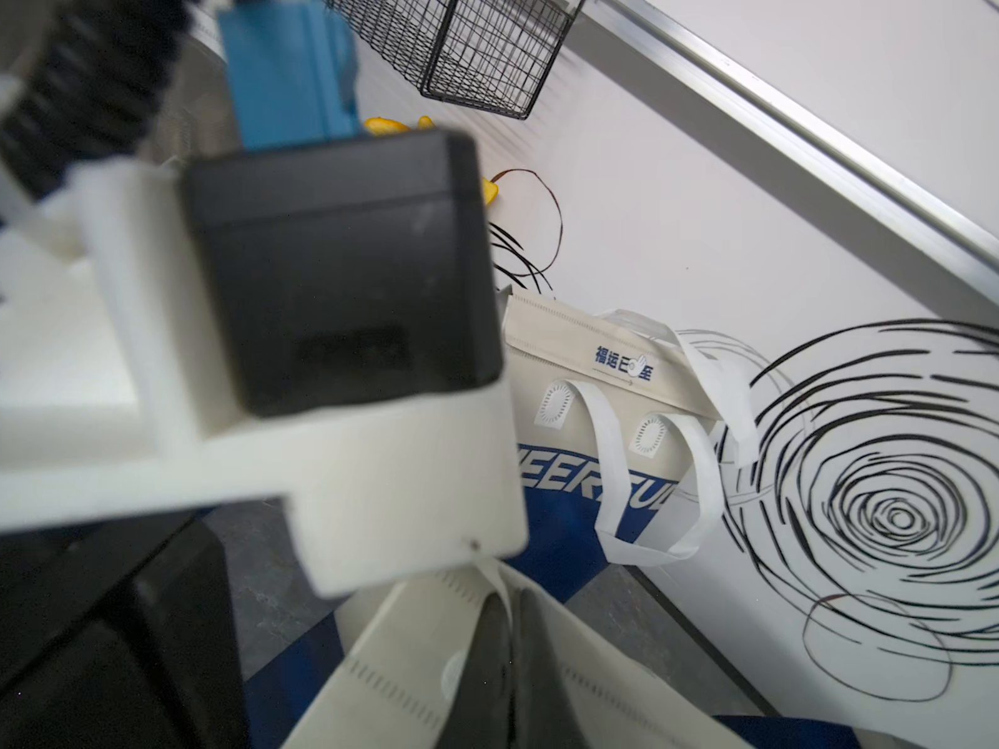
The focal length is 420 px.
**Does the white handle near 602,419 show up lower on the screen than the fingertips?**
No.

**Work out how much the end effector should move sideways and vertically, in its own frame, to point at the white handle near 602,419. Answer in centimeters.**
Right: 5.5 cm, down: 4.9 cm.

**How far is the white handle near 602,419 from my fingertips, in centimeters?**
Approximately 17.0 cm.

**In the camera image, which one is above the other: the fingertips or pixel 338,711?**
The fingertips.

